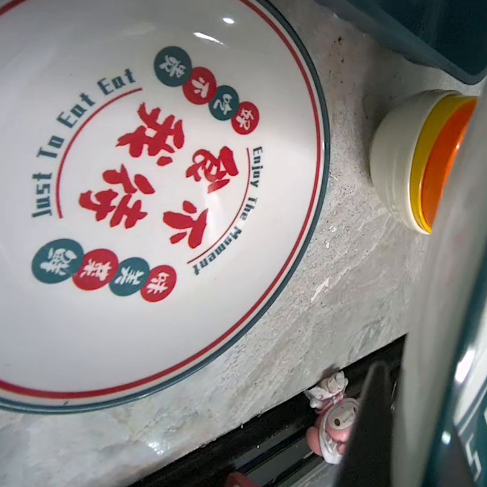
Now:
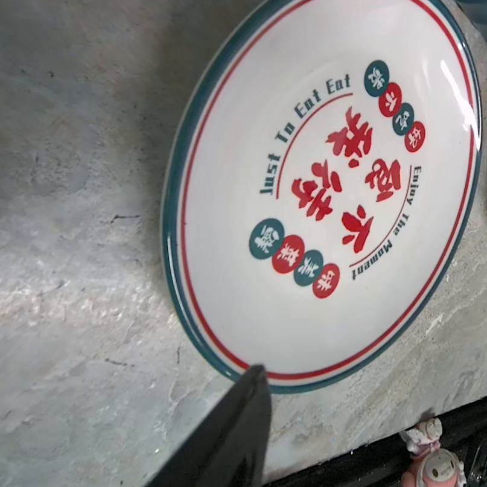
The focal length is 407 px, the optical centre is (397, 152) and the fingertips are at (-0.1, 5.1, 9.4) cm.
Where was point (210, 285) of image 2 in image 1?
out of view
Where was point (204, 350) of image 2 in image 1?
out of view
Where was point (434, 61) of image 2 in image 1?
[247, 37]
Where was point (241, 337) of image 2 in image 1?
[39, 368]
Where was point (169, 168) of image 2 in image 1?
out of view
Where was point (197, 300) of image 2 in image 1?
out of view
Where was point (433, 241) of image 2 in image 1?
[290, 217]
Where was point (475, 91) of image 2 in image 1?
[306, 62]
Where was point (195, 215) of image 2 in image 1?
out of view
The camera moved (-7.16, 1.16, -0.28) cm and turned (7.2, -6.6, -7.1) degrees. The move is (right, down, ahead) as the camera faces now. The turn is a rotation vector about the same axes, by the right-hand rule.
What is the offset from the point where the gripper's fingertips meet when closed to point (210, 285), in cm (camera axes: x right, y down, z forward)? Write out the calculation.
Match in image 1: out of view, so can't triangulate
Estimated depth ≈ 16.3 cm
Right of the camera ≈ -7.5 cm
Down from the camera ≈ 5.0 cm
From the fingertips = (right, down, depth) - fingertips = (-7.5, 5.0, 16.3) - (-0.1, 5.1, 9.4) = (-7.4, -0.1, 6.9) cm
Would the fingertips close on that exact spot? no
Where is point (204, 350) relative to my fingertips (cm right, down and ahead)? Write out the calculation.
Match in image 1: out of view, so can't triangulate
Estimated depth ≈ 15.6 cm
Right of the camera ≈ -7.4 cm
Down from the camera ≈ 7.1 cm
From the fingertips = (right, down, depth) - fingertips = (-7.4, 7.1, 15.6) - (-0.1, 5.1, 9.4) = (-7.3, 2.0, 6.2) cm
Would the fingertips close on that exact spot? no
